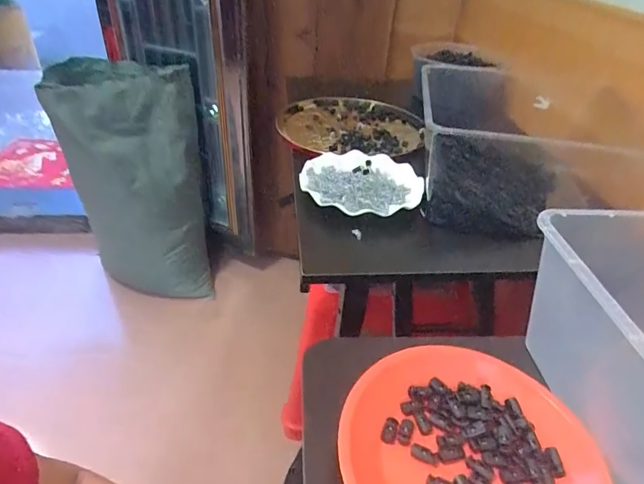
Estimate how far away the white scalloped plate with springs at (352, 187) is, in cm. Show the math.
Edges: (298, 181), (424, 184)
Actual size ≈ 19.6 cm
Size in pixels = √((424 - 298)² + (184 - 181)²) = 126 px
Focal length ≈ 440 px
Depth = focal length · actual size / size in pixels = 440 · 19.6 / 126 = 68.4 cm
